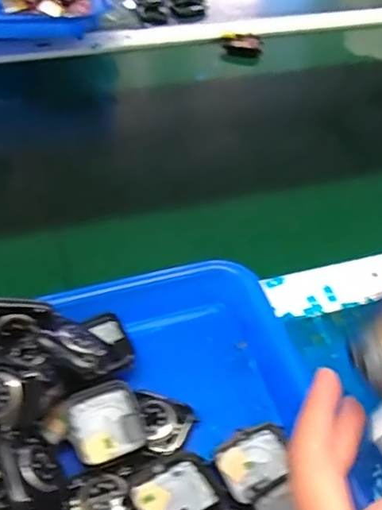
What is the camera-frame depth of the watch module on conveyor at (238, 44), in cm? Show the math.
Opposite edges: (220, 43), (263, 44)
Actual span across the view ≈ 5.3 cm
Apparent span = √((263 − 220)² + (44 − 43)²) = 43 px
Focal length ≈ 560 px
Distance = focal length × actual span ÷ apparent span = 560 × 5.3 ÷ 43 = 69.0 cm
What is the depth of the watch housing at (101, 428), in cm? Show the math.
Opposite edges: (66, 438), (140, 412)
Actual span across the view ≈ 4.4 cm
Apparent span = √((140 − 66)² + (438 − 412)²) = 78 px
Distance = focal length × actual span ÷ apparent span = 560 × 4.4 ÷ 78 = 31.6 cm
